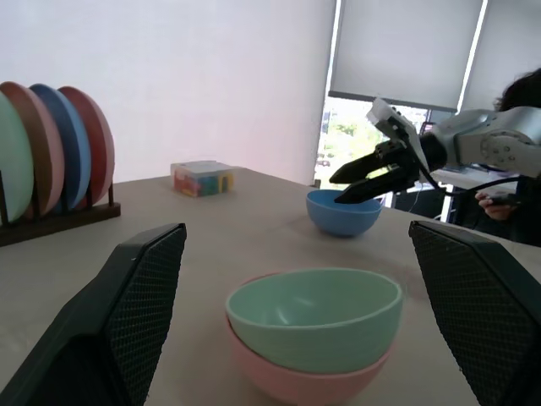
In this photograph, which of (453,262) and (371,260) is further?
(371,260)

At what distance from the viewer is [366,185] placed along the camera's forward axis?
0.425 m

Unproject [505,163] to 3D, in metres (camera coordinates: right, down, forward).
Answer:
(0.280, -0.049, 0.391)

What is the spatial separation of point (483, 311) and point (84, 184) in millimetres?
546

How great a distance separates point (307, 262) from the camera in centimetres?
45.3

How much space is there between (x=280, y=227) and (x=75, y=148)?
337mm

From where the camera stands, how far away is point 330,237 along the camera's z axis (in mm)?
545

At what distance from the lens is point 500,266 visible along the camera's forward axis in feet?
0.223

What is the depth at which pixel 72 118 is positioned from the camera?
0.469 metres

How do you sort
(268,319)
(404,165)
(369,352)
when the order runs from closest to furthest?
(369,352) < (268,319) < (404,165)

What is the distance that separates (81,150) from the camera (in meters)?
0.479

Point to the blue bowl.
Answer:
(343, 213)

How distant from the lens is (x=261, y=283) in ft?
0.977

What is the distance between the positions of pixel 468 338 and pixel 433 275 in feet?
0.064

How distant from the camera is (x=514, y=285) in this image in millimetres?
63

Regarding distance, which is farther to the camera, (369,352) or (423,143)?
(423,143)

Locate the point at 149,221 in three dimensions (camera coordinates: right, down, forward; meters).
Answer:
(-0.204, 0.028, 0.561)

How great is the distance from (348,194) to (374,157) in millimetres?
59
